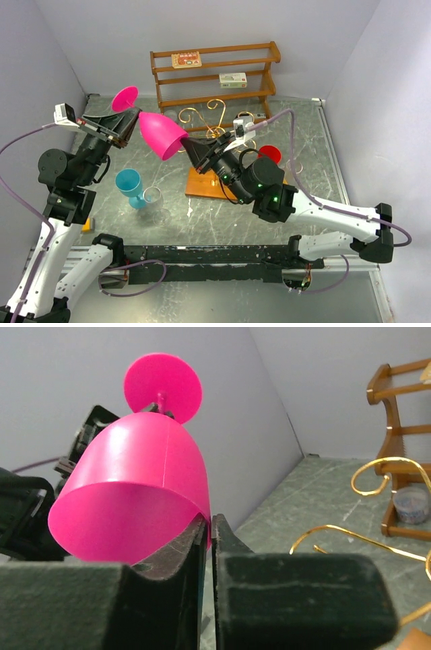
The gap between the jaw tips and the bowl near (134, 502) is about 45mm.
